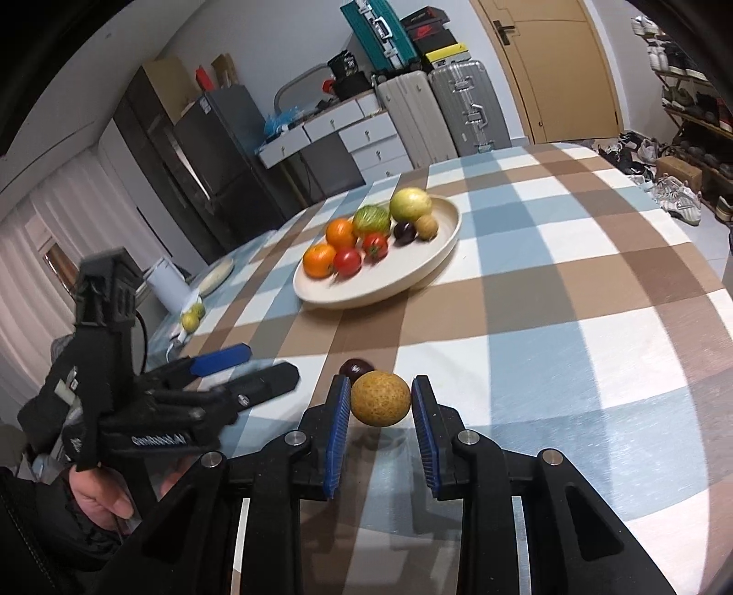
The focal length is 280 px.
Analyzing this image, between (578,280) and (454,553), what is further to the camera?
(578,280)

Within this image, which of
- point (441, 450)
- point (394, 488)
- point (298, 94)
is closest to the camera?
point (441, 450)

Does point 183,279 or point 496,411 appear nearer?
point 496,411

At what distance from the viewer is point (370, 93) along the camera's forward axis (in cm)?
132.1

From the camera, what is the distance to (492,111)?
1196 mm

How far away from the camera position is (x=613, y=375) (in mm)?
117

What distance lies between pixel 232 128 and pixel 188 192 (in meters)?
0.897

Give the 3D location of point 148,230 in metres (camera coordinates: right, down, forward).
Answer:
(-2.719, -1.015, 2.360)

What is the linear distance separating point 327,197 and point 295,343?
2.343 meters

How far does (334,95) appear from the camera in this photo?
4.910 feet

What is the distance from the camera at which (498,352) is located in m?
0.167

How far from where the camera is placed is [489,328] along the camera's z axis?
0.601ft

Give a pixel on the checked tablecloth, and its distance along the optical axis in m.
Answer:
(573,298), 0.166 m

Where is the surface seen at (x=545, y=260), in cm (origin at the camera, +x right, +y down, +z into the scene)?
(13.9, -4.8, 20.3)

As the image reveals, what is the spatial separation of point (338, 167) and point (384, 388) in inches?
94.12

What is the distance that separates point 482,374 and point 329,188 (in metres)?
2.450

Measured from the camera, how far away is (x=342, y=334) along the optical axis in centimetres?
24.7

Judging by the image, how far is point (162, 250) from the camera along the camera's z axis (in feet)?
8.373
